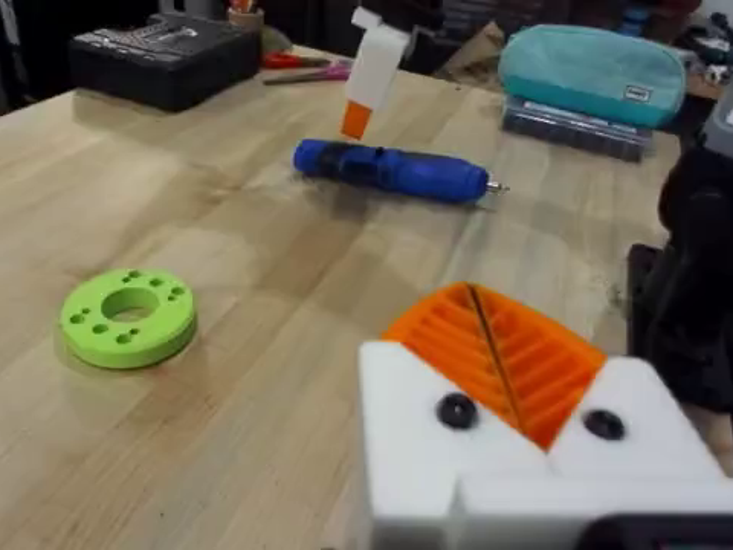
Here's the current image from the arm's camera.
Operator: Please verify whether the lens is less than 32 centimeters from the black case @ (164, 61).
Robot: no
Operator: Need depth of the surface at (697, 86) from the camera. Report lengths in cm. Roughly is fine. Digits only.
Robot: 141
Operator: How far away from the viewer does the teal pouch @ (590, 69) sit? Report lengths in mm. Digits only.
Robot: 749
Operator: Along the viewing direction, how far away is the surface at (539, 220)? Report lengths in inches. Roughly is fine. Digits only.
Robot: 24
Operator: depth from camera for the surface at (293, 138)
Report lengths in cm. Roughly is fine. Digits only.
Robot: 68
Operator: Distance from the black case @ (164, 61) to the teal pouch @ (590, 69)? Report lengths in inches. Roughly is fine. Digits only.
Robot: 21
